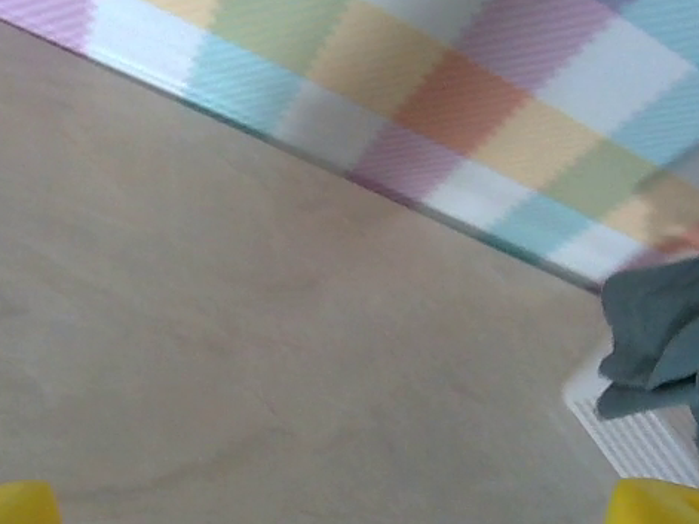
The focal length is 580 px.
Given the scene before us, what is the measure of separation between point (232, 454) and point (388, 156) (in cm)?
31.8

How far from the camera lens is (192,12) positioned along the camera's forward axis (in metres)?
0.463

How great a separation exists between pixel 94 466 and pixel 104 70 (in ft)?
1.093

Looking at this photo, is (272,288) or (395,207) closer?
(272,288)

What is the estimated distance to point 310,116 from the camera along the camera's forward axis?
540mm

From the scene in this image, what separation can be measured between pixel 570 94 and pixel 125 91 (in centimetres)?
38.0

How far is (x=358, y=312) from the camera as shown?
516 millimetres

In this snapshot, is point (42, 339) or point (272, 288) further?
point (272, 288)

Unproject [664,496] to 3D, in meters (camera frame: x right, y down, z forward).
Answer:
(0.044, 0.033, 0.081)

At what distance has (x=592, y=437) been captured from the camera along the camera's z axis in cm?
58.4

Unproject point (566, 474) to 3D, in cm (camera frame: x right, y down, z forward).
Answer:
(20.6, 20.2, 55.1)

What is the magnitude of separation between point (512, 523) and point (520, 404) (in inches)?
4.50

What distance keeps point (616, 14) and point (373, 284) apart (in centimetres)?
28.6

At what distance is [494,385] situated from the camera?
0.558 meters

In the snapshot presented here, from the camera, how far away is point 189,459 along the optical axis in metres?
0.383

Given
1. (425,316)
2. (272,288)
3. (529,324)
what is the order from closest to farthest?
(272,288), (425,316), (529,324)

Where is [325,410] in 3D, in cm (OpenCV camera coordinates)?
(-1.9, 11.7, 45.4)

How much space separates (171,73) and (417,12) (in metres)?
0.216

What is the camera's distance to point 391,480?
45.3cm

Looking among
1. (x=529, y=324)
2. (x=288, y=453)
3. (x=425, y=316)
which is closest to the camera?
(x=288, y=453)

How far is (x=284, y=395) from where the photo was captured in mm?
442

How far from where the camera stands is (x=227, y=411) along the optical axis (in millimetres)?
413

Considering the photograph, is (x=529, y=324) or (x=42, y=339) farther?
(x=529, y=324)
